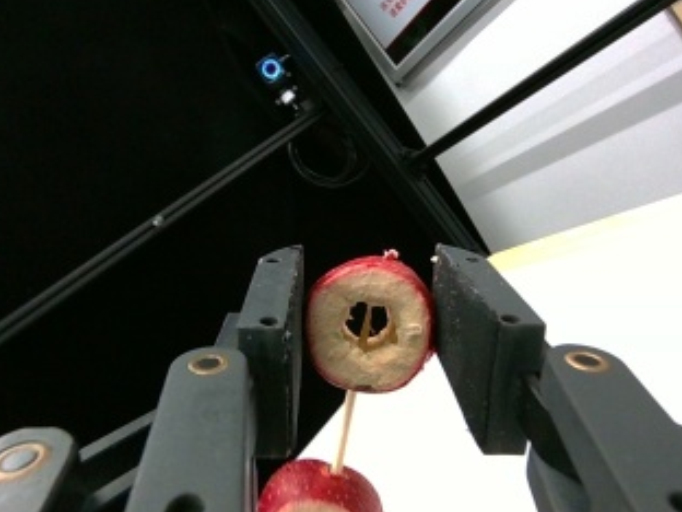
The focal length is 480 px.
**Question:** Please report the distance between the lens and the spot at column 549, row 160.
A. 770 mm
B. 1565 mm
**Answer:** B.

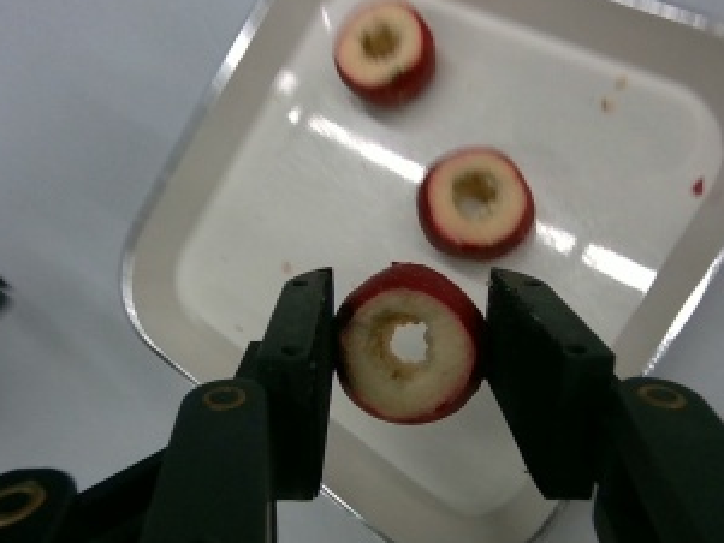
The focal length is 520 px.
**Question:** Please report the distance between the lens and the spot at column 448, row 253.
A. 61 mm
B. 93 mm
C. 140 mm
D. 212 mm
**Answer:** C.

